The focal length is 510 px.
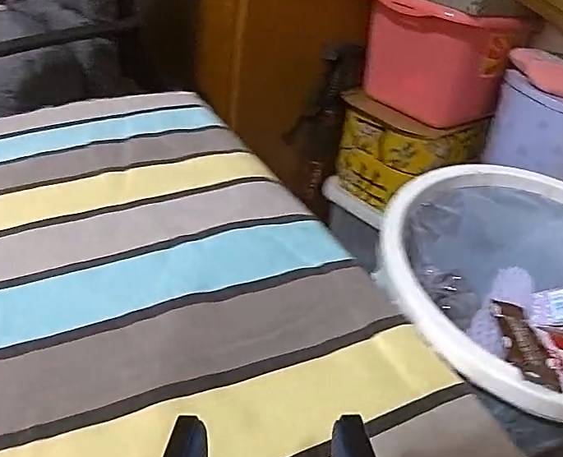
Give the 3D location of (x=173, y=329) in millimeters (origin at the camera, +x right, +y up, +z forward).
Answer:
(-53, -49, 241)

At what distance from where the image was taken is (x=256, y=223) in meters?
0.321

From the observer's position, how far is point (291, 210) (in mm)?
343

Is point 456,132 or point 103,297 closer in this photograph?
point 103,297

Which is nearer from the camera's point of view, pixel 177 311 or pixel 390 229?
pixel 177 311

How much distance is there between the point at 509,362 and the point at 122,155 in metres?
0.313

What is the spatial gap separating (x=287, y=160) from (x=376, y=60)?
0.239 m

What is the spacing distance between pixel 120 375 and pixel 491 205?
0.329 meters

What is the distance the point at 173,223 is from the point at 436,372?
0.181 metres

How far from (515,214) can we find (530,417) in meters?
0.218

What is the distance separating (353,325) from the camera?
0.260 meters

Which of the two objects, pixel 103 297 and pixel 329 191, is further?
pixel 329 191

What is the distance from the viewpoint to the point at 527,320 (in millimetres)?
292

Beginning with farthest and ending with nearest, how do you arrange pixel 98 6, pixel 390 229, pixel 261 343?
pixel 98 6, pixel 390 229, pixel 261 343

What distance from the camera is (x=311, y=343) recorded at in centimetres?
24.7

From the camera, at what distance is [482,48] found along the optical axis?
722 mm

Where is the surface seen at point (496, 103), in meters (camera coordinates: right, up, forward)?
(0.388, 0.236, 0.847)

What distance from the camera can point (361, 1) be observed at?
2.615 ft

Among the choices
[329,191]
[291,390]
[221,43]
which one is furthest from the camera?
[329,191]

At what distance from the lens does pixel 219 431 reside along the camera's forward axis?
19.7 centimetres

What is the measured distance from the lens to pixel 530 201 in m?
0.399

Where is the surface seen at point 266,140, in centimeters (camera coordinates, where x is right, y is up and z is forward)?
(-2.4, 14.9, 84.0)

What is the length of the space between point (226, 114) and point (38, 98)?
0.305 meters
